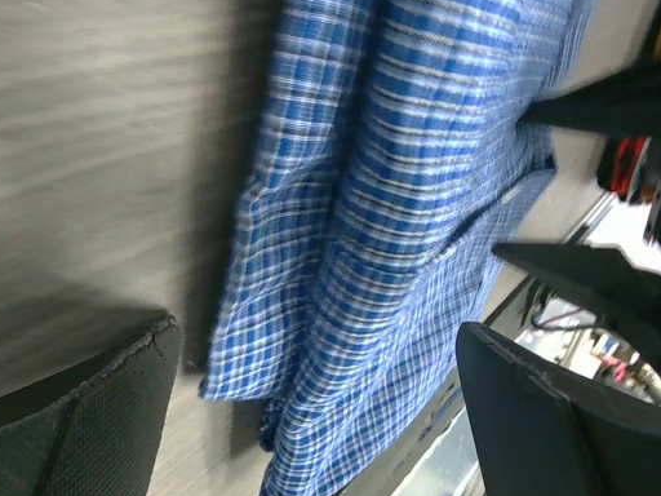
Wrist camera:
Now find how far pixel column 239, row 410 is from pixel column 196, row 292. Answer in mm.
70 mm
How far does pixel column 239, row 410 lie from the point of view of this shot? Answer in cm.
20.1 cm
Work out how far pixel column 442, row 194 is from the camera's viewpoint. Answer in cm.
14.0 cm
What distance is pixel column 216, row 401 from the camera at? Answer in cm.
18.5 cm
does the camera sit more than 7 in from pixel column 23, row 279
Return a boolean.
false
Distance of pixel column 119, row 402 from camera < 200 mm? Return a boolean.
true
